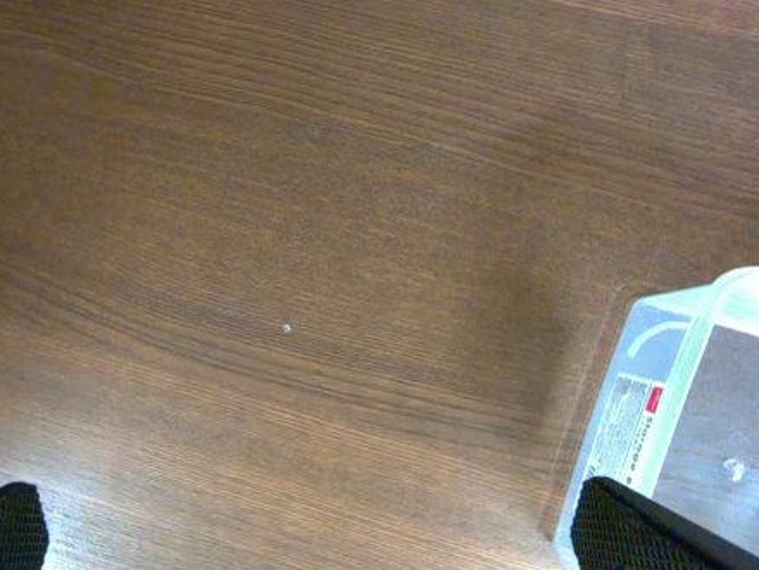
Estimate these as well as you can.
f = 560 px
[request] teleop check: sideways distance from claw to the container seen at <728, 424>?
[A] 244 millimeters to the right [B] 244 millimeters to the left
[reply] A
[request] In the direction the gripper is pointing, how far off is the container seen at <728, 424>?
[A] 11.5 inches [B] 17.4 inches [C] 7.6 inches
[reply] C
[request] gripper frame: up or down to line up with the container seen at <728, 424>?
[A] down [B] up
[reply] A
